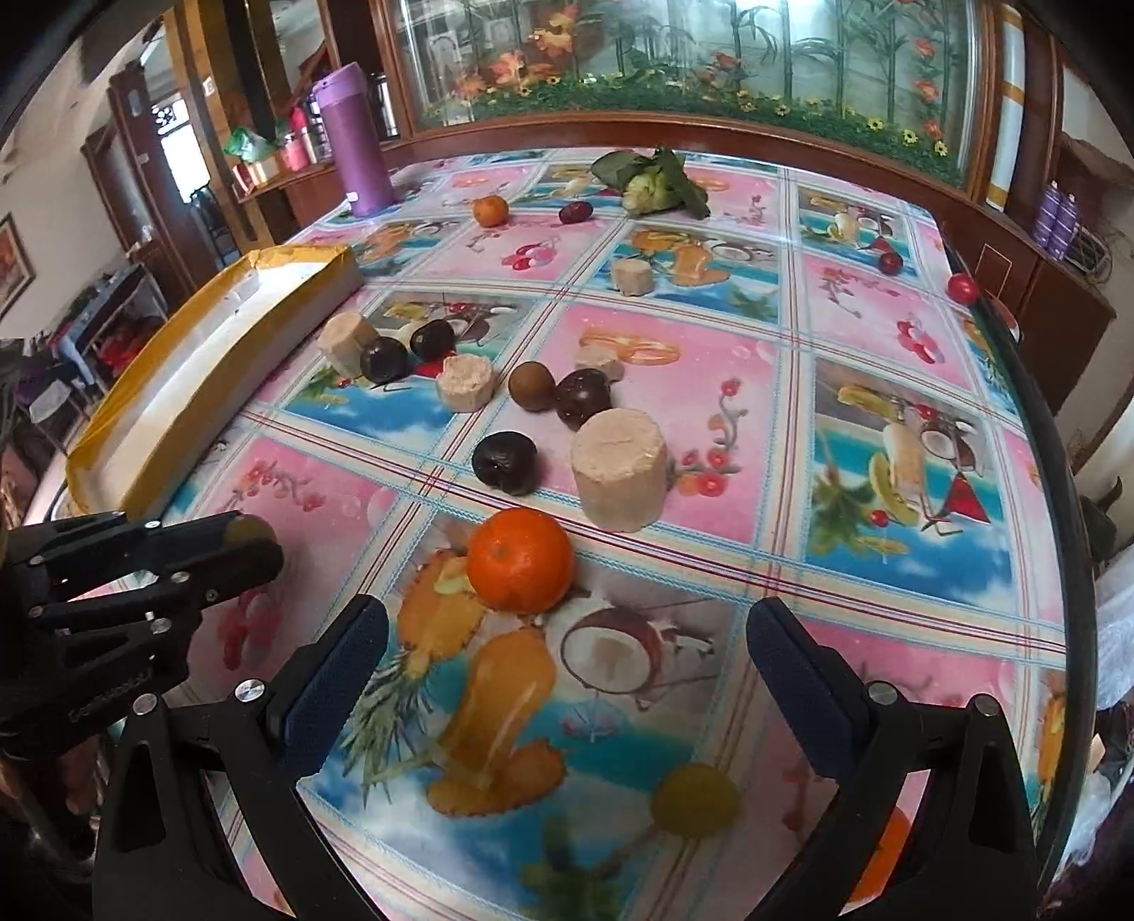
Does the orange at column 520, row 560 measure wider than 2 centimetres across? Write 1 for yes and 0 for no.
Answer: 1
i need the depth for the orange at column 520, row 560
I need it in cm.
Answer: It's roughly 12.8 centimetres from the lens.
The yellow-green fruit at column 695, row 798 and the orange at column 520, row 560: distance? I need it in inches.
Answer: Estimated: 3.6 inches.
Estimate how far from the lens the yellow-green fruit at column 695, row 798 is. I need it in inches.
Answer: The yellow-green fruit at column 695, row 798 sits about 3.8 inches away.
